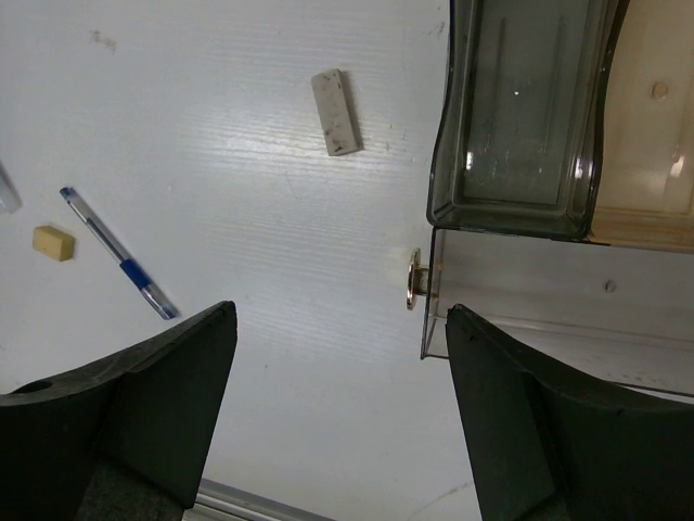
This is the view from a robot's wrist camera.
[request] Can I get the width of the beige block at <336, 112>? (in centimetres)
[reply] It measures about 2.2 cm.
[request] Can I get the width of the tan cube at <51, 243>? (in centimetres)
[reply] It measures about 2.5 cm.
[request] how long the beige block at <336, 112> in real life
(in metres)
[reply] I'd guess 0.055 m.
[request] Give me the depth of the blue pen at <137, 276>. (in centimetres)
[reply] Maybe 36.6 cm.
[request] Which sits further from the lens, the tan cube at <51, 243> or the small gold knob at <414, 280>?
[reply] The tan cube is further.
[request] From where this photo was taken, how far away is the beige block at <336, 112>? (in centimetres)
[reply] I'd say 28.4 cm.
